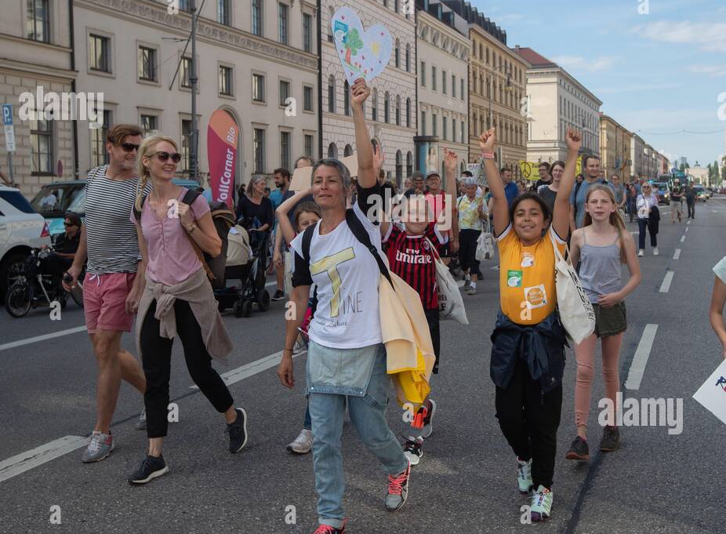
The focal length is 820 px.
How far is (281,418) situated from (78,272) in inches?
67.2

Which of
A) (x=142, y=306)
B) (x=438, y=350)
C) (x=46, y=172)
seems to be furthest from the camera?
(x=46, y=172)

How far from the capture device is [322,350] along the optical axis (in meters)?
3.79

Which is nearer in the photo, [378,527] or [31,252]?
[378,527]

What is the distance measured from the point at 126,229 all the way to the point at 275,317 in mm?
5871

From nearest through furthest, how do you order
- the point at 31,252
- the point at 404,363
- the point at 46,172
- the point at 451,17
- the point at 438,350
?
the point at 404,363, the point at 438,350, the point at 31,252, the point at 46,172, the point at 451,17

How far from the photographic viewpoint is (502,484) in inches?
177

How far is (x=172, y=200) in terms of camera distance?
4744 millimetres

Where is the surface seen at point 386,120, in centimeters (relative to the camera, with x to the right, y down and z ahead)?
(157, -989, 5517)

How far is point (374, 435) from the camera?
3.87 m

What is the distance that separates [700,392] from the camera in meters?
3.87

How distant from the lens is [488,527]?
3894mm

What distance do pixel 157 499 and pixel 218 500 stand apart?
12.6 inches

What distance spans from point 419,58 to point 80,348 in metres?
55.7

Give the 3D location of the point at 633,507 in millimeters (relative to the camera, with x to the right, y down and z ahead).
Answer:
(1354, 1207, 4083)

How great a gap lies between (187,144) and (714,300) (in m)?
30.5

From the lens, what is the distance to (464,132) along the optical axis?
73.4 m

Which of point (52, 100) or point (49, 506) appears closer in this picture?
point (49, 506)

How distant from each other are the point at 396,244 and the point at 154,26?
95.0 ft

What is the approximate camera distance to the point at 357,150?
3.74 metres

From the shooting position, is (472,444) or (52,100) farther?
(52,100)

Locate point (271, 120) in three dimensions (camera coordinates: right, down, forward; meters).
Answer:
(-4.42, -7.13, 40.12)

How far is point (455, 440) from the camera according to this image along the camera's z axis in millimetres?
5352
